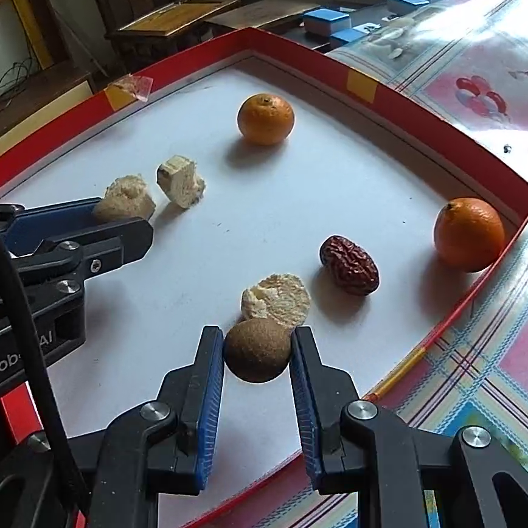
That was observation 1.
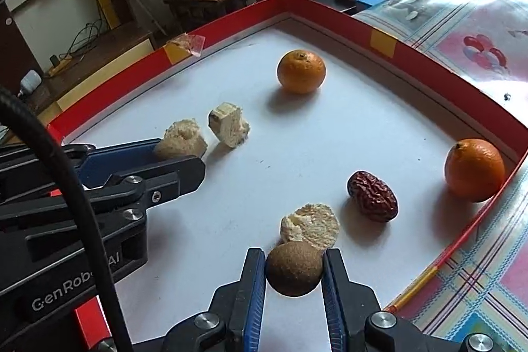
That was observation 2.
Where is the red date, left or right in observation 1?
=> right
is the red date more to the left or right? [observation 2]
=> right
